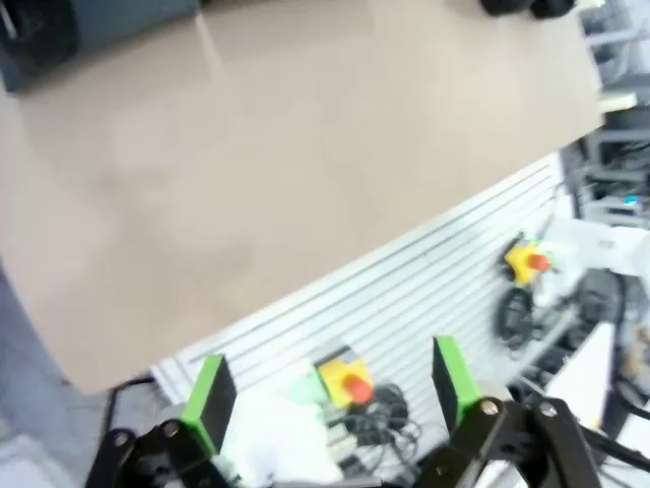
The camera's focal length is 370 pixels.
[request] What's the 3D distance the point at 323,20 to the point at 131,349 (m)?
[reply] 0.46 m
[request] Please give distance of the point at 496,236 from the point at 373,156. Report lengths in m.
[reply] 0.46 m
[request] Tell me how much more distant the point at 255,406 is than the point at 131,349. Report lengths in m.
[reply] 0.21 m
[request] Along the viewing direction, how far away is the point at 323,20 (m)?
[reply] 0.41 m
